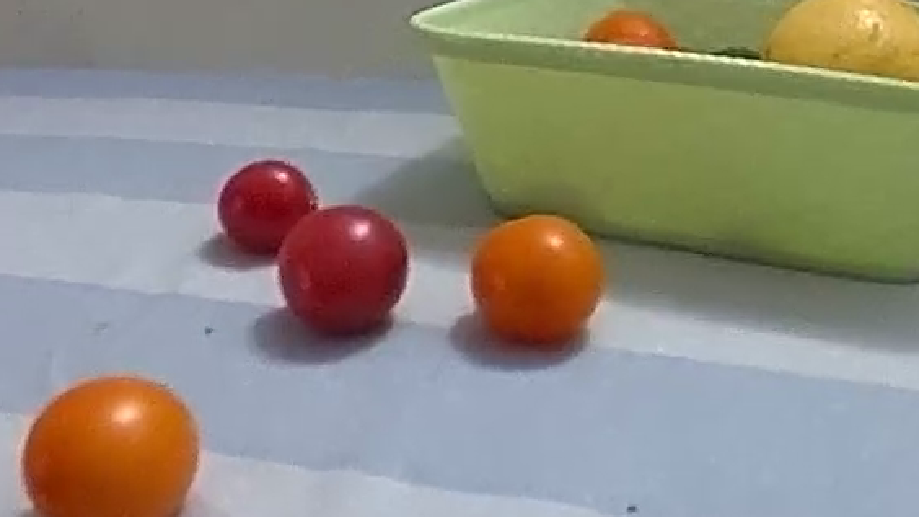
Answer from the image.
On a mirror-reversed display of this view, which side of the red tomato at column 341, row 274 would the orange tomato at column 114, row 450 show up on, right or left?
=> right
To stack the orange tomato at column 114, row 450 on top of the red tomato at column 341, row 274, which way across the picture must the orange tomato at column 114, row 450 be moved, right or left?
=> right
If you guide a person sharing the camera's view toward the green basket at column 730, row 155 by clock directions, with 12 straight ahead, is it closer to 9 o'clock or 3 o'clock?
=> 3 o'clock
